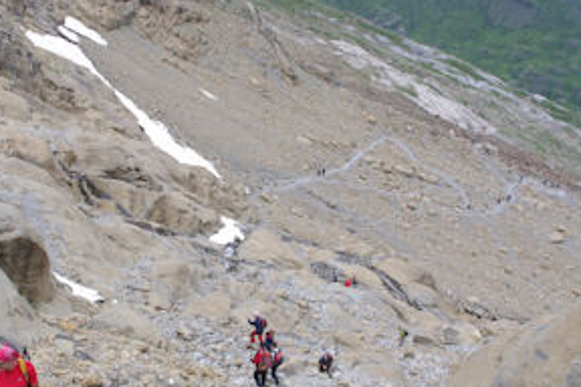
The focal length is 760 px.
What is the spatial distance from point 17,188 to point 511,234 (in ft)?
109

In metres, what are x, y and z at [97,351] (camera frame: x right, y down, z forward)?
(-3.50, 2.88, 13.72)

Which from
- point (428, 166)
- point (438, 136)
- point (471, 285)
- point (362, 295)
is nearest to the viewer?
point (362, 295)

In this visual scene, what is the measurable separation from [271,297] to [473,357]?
5.73 metres

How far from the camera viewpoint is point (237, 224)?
2775cm

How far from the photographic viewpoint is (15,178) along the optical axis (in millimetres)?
19164

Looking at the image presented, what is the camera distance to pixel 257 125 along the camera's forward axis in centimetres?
4374

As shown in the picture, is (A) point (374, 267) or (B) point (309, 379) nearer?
(B) point (309, 379)

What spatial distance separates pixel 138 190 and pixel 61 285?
8.54 metres

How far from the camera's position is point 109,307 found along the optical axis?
641 inches

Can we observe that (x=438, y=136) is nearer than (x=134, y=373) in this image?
No

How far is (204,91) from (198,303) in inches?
1065

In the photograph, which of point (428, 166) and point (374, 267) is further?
point (428, 166)

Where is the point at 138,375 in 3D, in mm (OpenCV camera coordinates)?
(-2663, 3184, 13214)

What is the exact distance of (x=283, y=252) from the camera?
26398 mm

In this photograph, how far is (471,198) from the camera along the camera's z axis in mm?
47943

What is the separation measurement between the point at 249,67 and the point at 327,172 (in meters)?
12.8

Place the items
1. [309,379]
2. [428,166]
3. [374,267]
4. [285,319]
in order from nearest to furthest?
[309,379] → [285,319] → [374,267] → [428,166]

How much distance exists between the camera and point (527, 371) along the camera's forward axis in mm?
10454

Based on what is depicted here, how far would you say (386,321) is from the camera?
78.3 ft

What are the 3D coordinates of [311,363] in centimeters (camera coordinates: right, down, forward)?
(49, 408, 1833)

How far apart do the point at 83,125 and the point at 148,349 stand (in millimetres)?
15655

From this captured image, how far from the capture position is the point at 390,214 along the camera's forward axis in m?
40.6
